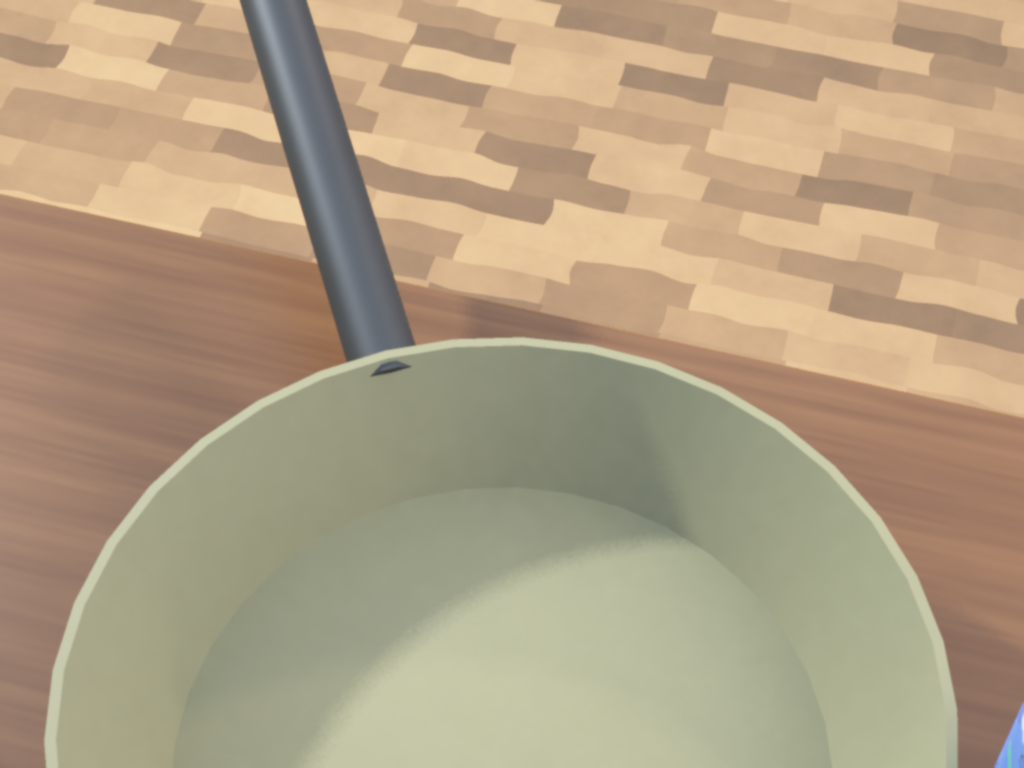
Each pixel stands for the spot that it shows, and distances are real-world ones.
- What distance is there between pixel (381,603) and pixel (557,497)? Reply in plain English.
- Straight line: 6.5 centimeters.
- How far off is pixel (784,466) from whoever took this picture? Reply in plain English.
- Somewhere near 56.2 centimeters.
- Please tell me whether pixel (603,734) or pixel (238,348) is farther from the camera. Reply in plain English.
- Farther: pixel (238,348)
- which one closer to camera, pixel (381,603) or pixel (517,9)? Reply in plain English.
- Pixel (381,603), by the look of it.
- dist pixel (450,375) to pixel (603,734)? Reply in plain English.
- It's about 11.7 centimeters.
- i need the depth for pixel (450,375)
Reply in plain English.
- It's 58.3 centimeters away.
